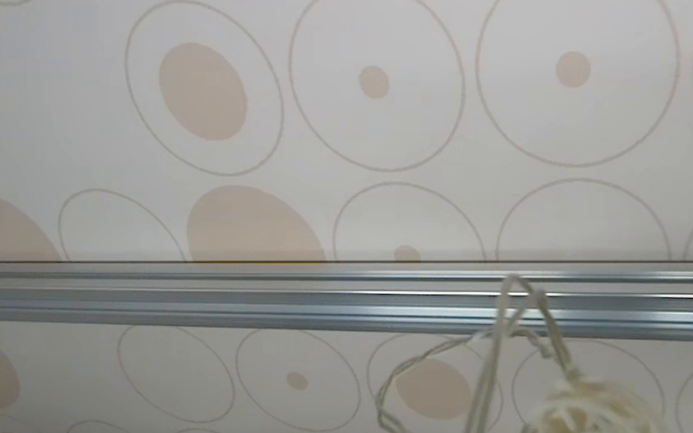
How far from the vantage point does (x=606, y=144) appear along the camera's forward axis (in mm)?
284

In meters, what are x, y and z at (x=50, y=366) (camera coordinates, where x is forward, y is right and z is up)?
(0.575, -0.250, -0.121)

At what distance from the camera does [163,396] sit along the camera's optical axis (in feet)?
1.778

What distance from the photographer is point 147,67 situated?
0.378 m

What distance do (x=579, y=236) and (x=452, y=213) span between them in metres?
0.079

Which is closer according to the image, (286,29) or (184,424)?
(286,29)

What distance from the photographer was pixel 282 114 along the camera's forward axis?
357 millimetres

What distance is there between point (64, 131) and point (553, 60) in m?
0.330

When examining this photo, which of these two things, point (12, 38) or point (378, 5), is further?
point (12, 38)

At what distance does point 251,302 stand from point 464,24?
0.220 meters

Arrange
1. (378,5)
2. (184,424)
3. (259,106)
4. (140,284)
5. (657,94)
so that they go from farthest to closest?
(184,424)
(140,284)
(259,106)
(378,5)
(657,94)

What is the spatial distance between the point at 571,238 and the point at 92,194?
33.6 cm

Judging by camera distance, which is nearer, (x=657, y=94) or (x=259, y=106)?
(x=657, y=94)

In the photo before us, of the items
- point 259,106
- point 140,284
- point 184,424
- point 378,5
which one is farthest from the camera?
point 184,424

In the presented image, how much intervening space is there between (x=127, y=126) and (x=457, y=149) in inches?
8.69

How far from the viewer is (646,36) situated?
25.1 cm

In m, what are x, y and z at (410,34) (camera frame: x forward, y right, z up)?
(0.301, 0.036, 0.093)

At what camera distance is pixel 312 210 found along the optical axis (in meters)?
0.383

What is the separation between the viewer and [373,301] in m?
0.359

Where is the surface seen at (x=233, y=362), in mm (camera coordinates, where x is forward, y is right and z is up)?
(488, -83, -107)

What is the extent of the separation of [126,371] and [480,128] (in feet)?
1.260

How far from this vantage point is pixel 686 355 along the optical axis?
1.073 feet

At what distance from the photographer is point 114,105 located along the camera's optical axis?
15.84 inches
